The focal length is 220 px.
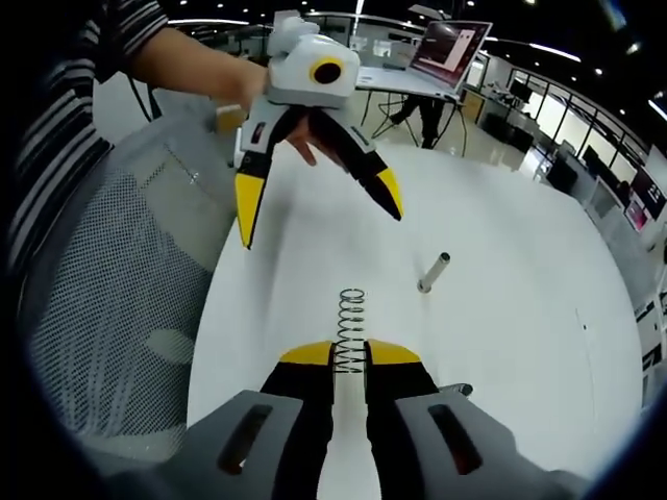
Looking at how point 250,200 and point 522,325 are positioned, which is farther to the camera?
point 522,325

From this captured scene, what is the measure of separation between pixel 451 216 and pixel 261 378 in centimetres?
34.3

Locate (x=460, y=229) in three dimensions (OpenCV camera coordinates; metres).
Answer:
(0.182, -0.026, 0.307)

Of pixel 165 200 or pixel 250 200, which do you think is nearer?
pixel 250 200

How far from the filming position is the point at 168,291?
0.593ft

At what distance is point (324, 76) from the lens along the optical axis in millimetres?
138

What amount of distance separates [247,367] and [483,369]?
23.7cm

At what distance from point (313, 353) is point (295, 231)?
198 mm

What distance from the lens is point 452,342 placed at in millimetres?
195

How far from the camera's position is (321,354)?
0.302 ft

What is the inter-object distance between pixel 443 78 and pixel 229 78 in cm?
52.0

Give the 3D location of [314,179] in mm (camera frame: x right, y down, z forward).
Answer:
(-46, -110, 350)

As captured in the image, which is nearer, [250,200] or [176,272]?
[250,200]

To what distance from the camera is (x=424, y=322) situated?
0.209 metres

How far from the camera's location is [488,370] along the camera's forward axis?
0.562 feet

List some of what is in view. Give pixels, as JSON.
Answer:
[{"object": "spring", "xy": [351, 328]}]

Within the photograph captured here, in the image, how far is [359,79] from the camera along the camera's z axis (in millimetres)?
400

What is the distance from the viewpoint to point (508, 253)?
0.939 ft
